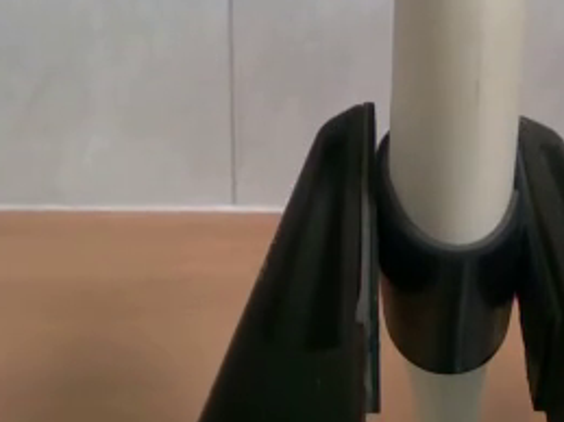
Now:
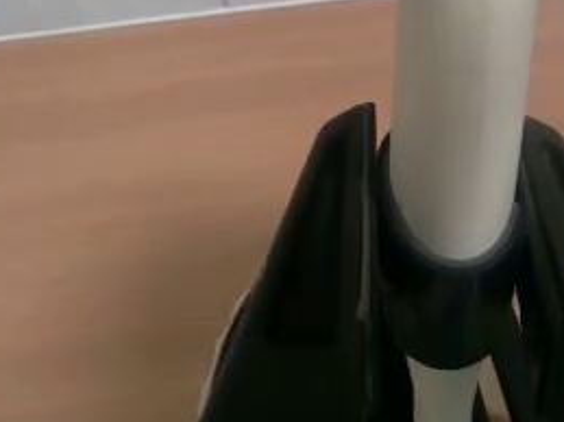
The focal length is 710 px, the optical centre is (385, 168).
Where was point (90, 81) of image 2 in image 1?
[106, 262]
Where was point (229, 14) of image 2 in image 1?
[236, 212]
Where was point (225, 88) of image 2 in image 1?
[227, 284]
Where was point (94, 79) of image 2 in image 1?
[110, 260]
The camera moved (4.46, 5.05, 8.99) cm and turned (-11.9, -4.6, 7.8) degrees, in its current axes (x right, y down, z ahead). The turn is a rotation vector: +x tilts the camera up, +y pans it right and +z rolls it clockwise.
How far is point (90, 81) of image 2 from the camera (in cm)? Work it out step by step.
Match in image 1: (106, 262)
Lens distortion: small
Corrected for the turn = (106, 262) rotated by (11.9, 4.6, -7.8) degrees = (177, 146)
Disparity in x = 177 - 90 = 87 px
Pixels from centre = 177 - 385 = -208 px
Depth = (focal length * move right - pixels from centre * move ahead) / disparity = (710 * 4.46 - (-208) * 8.99) / 87 = (3166.6 - (-1869.92)) / 87 = 5036.52 / 87 = 57.9 cm
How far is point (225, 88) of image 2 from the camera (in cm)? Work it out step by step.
Match in image 1: (227, 284)
Lens distortion: small
Corrected for the turn = (227, 284) rotated by (11.9, 4.6, -7.8) degrees = (295, 151)
Disparity in x = 295 - 225 = 70 px
Pixels from centre = 295 - 385 = -90 px
Depth = (focal length * move right - pixels from centre * move ahead) / disparity = (710 * 4.46 - (-90) * 8.99) / 70 = (3166.6 - (-809.1)) / 70 = 3975.7 / 70 = 56.8 cm
